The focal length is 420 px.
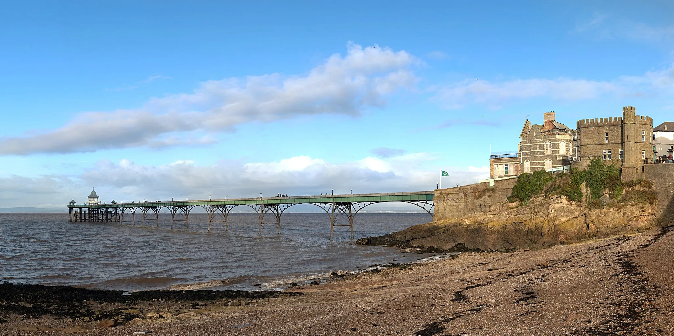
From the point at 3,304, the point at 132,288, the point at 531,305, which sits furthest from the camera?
the point at 132,288

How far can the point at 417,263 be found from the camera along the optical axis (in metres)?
34.1

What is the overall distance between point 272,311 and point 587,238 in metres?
31.3

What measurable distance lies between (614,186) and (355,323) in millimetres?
37445

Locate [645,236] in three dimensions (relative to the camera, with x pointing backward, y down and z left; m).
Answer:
(-32.34, 5.27, -23.85)

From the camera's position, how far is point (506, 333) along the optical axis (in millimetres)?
12672

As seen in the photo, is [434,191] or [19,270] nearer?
[19,270]

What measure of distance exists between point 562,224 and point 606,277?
21834mm

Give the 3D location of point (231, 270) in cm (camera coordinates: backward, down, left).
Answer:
(-3447, 841, 870)

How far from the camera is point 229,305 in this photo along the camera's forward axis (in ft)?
66.2

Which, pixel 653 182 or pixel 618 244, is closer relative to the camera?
pixel 618 244

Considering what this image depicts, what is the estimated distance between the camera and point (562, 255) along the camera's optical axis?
2938 cm

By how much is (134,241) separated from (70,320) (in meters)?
48.1

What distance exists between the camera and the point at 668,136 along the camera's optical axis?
200 feet

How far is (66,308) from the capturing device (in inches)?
792

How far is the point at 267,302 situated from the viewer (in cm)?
2120

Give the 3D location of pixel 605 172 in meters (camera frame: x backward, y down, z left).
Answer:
(-42.22, 0.50, -27.14)

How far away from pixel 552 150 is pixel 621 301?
4207 centimetres

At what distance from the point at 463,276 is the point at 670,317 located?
44.5 feet

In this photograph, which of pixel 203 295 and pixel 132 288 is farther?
pixel 132 288

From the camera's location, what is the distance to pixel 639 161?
4300cm

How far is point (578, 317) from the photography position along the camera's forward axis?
44.2 ft

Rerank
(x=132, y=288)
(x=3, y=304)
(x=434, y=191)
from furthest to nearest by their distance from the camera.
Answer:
(x=434, y=191) → (x=132, y=288) → (x=3, y=304)
